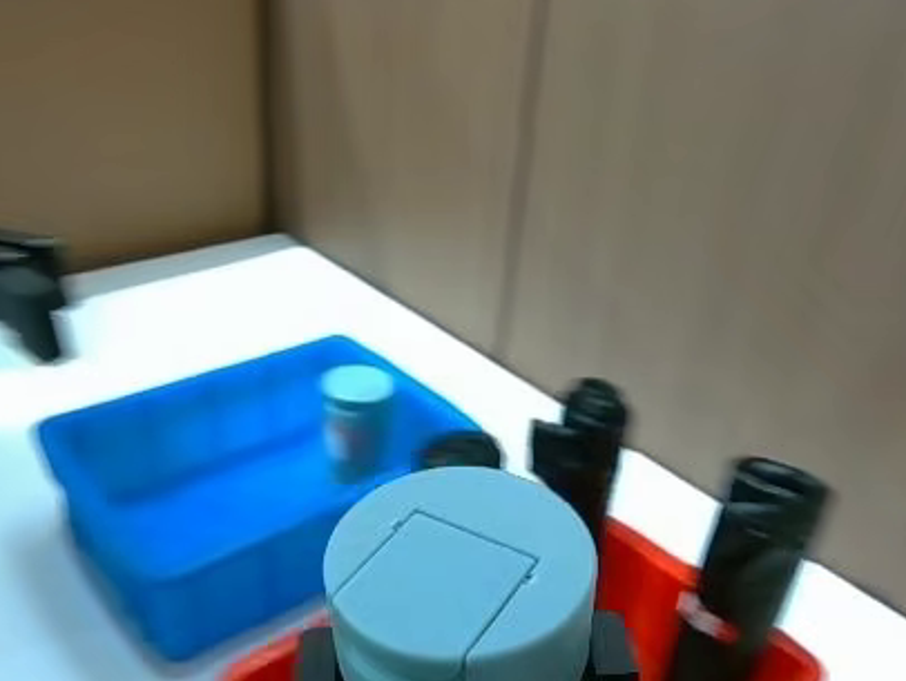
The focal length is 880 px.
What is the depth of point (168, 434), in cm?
60.1
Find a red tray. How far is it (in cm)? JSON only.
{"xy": [641, 579], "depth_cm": 48.7}
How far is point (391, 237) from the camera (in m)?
0.872
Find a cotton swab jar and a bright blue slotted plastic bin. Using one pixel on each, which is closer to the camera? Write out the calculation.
Cotton swab jar: pixel (458, 568), depth ~ 14.2 cm
Bright blue slotted plastic bin: pixel (206, 501), depth ~ 60.2 cm
Compare the depths: 14.2 < 60.2
Answer: cotton swab jar
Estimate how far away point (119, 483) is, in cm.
58.9
